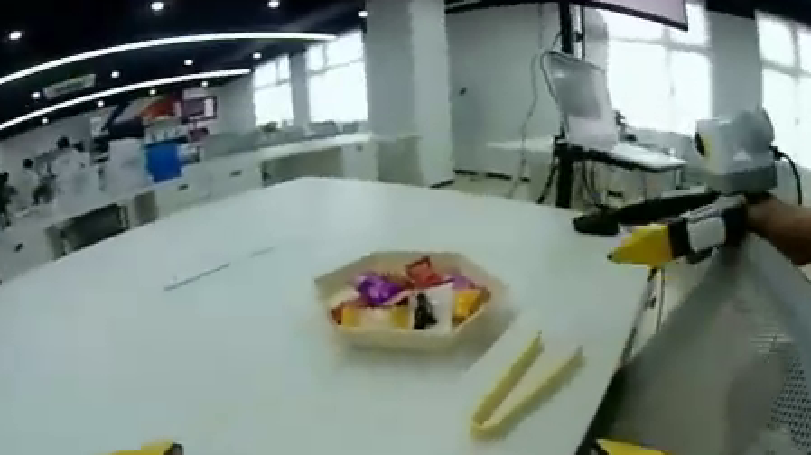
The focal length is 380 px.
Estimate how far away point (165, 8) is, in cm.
303.9
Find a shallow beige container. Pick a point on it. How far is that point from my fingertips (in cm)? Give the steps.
Where the fingertips would meet: pixel (381, 429), depth ≈ 12.4 cm
Shallow beige container: pixel (410, 340), depth ≈ 33.8 cm
Forward = object depth - fingertip depth = 33.8 - 12.4 = 21.4 cm
Right of the fingertips ≈ 2.3 cm
Down from the fingertips ≈ 0.1 cm
Total distance = √(forward² + right² + down²) = √(21.4² + 2.3² + 0.1²) = 21.5 cm
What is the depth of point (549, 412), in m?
0.264
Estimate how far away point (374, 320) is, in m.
0.361
